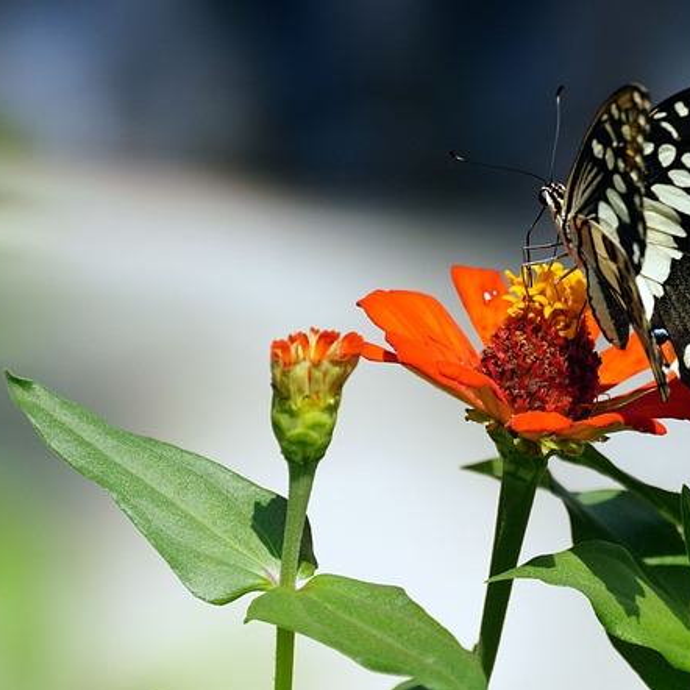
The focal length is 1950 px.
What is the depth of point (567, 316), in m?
0.305
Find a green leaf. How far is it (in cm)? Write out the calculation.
Location: (172, 498)
Edges: (7, 377), (309, 573)
Span in pixels = √((309 - 7)² + (573 - 377)²) = 360 px
Actual span ≈ 5.1 cm
Depth = focal length × actual span / span in pixels = 1950 × 5.1 / 360 = 27.6 cm
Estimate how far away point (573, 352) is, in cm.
30.0
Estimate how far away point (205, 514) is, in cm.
27.6
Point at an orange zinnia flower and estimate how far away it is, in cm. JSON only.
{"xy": [526, 359], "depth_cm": 30.0}
